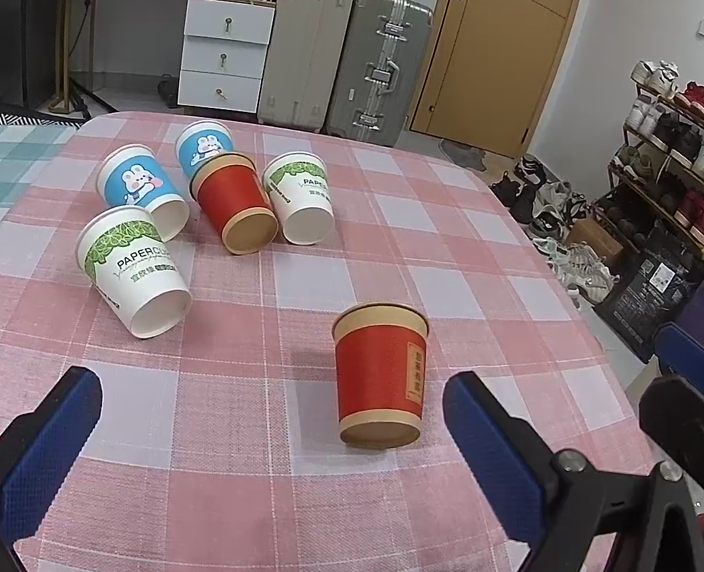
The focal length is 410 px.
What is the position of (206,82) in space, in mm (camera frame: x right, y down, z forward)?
(-584, -854, 1479)

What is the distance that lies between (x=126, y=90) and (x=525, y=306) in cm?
216.0

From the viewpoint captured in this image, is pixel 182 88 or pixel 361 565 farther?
pixel 182 88

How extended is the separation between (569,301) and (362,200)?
0.325m

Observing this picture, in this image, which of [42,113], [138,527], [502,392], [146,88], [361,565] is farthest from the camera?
[146,88]

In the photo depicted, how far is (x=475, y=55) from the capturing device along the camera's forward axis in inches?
82.52

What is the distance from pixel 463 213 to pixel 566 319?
0.739 feet

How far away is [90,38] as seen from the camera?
1.473m

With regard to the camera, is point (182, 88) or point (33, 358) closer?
point (33, 358)

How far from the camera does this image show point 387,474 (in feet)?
0.875

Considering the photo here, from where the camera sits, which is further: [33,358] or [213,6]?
[213,6]

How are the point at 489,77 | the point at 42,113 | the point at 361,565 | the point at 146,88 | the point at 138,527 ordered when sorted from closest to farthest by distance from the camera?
the point at 138,527 → the point at 361,565 → the point at 42,113 → the point at 146,88 → the point at 489,77

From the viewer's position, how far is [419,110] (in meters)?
2.284

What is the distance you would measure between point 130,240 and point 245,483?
189 mm

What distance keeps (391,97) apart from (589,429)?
161.4cm

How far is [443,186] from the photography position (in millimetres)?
662

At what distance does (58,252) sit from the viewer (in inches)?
12.09

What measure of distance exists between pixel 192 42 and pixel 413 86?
37.88 inches

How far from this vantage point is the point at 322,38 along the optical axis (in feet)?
4.735

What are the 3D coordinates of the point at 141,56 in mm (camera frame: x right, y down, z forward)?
(-1056, -1202, 1685)

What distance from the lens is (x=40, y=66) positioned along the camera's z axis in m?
1.252

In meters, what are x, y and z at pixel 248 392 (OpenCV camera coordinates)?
(-0.072, 0.077, 0.281)

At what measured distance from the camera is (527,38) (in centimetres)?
206.9
